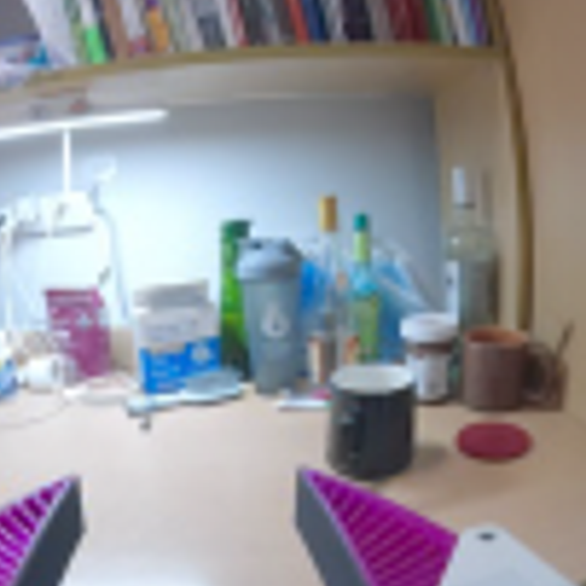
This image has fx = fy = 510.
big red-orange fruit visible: No.
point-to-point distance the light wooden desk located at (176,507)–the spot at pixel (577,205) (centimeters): 57.0
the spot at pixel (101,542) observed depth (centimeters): 38.1
